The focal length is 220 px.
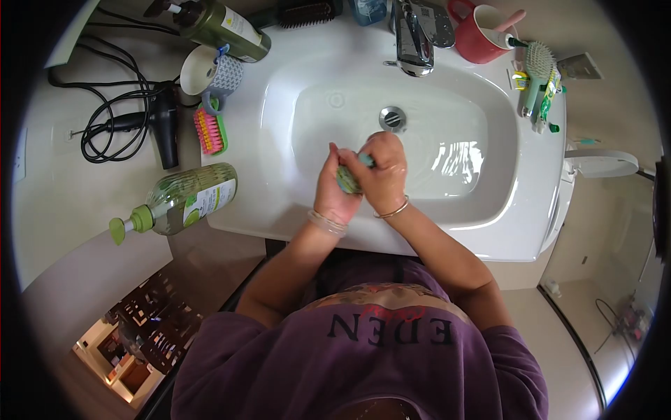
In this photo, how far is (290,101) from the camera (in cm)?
39.8

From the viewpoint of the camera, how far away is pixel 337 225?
0.327 m

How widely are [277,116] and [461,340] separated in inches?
18.08

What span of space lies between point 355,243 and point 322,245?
9.3 centimetres

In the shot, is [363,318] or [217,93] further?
[217,93]

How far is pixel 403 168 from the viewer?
11.18 inches

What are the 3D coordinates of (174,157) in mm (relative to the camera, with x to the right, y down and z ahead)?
(-387, -122, 380)

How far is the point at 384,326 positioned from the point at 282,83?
1.429 feet

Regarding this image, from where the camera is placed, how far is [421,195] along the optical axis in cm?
45.9

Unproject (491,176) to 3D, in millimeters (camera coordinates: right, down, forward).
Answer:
(312, -70, 363)

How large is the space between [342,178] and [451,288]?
0.779 ft

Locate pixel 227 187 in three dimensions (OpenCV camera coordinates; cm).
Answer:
(-20.9, -4.2, 35.4)

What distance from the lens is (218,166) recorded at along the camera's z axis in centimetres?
37.0

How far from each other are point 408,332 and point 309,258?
0.607ft

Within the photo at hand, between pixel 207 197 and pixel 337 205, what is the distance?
0.213 m

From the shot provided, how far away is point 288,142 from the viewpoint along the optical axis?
0.430 meters

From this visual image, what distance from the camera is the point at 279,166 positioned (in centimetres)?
42.0

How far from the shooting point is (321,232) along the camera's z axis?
31.9cm

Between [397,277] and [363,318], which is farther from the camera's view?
[397,277]

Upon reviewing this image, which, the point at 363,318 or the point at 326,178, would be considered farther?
the point at 326,178

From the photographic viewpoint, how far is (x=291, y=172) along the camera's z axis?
45.2 cm
